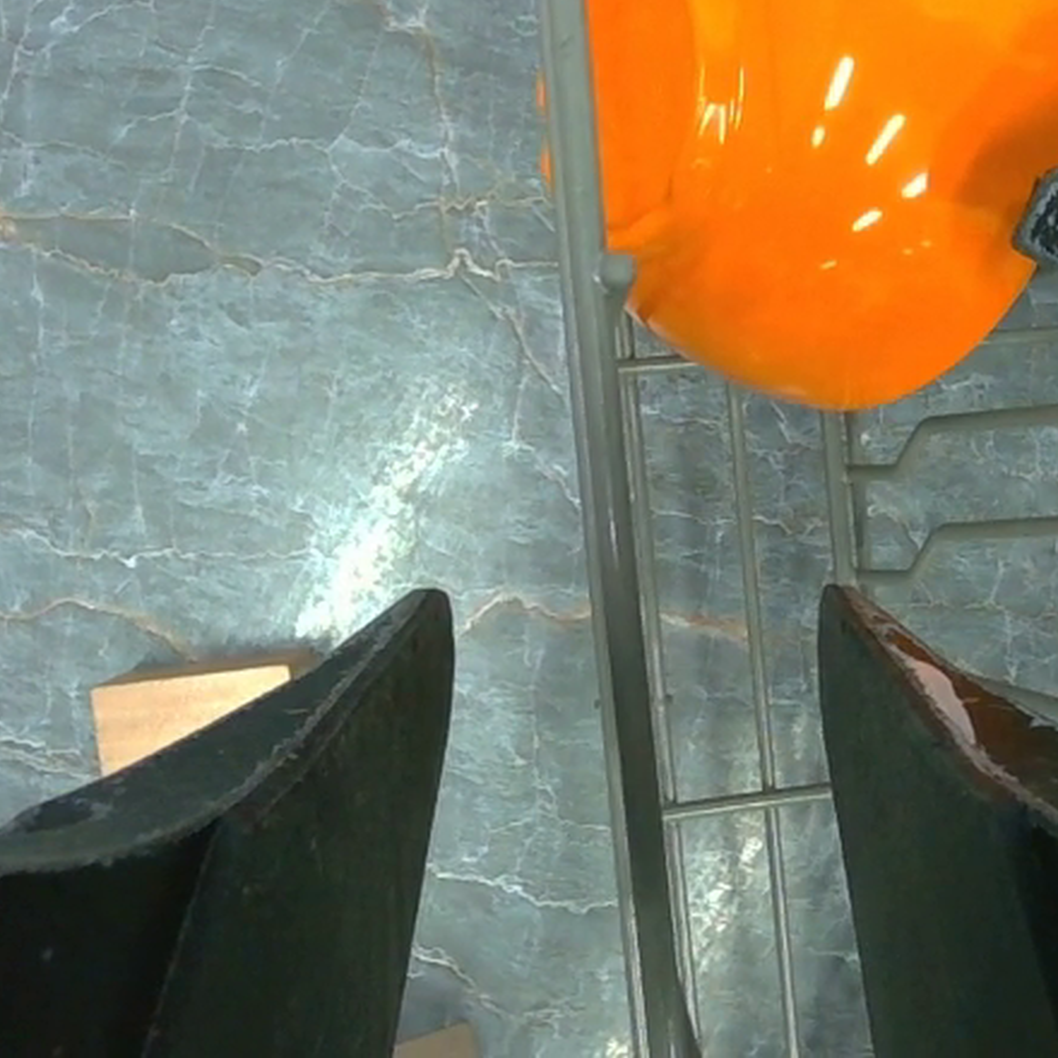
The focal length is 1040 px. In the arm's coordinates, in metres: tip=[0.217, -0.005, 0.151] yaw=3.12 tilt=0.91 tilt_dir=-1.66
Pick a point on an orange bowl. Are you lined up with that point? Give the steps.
Orange bowl: pixel (842, 46)
Spot straight below the gripper: (591, 561)
Gap right in the image ≈ 0.033 m
Gap up in the image ≈ 0.085 m
Image right, in the arm's axes = (cos(yaw), sin(yaw)) = (cos(3.12), sin(3.12)) = (-1.000, 0.022)
Image up, in the arm's axes = (-sin(yaw), cos(yaw)) = (-0.022, -1.000)
Move = gap right · image right + gap up · image up = 0.033 · (-1.000, 0.022) + 0.085 · (-0.022, -1.000) = (-0.035, -0.084) m
New position = tip + move = (0.217, -0.005) + (-0.035, -0.084) = (0.182, -0.089) m
Length of the move = √((-0.035)² + (-0.084)²) = 0.091 m
Lined up (within 0.02 m)? 0.091 ≥ 0.02, so no
